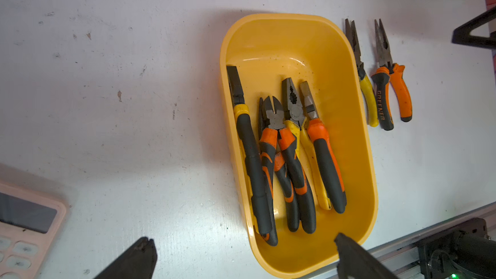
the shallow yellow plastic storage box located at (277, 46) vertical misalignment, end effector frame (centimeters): up by 7.7
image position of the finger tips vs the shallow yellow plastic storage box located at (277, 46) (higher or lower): lower
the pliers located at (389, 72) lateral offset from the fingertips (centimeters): right by 24.4
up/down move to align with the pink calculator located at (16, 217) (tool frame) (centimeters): down by 3.8
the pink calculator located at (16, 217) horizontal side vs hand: left
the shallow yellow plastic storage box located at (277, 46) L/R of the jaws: right
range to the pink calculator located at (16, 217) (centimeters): 16.0
